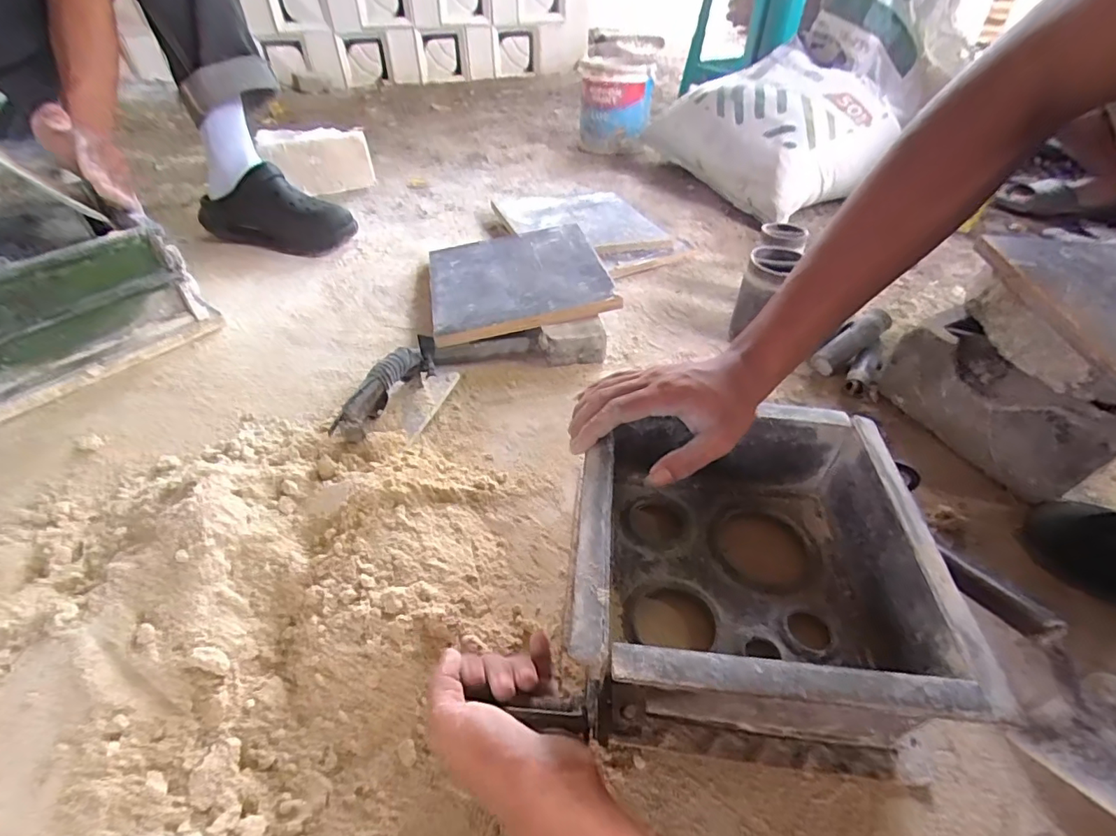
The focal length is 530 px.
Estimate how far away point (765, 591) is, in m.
0.340
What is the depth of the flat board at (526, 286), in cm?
73.9
